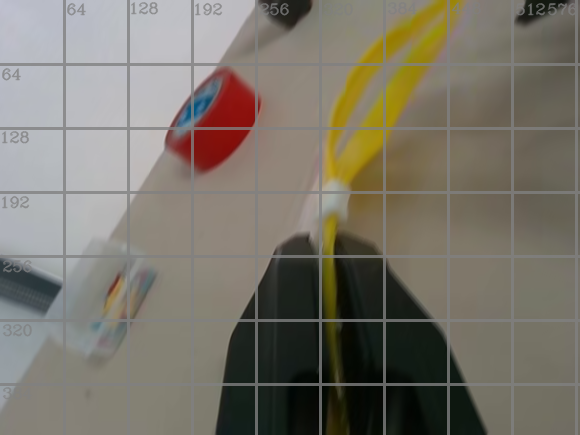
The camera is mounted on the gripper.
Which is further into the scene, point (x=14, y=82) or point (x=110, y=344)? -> Point (x=14, y=82).
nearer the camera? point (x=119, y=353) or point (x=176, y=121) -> Point (x=119, y=353).
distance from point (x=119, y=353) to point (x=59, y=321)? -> 10.3 cm.
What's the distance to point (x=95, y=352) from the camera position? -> 38.8 cm.
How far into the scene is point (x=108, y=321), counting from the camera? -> 35.9 cm.
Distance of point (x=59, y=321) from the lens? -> 40.7 cm.
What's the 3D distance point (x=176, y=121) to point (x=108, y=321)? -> 23.8 cm.
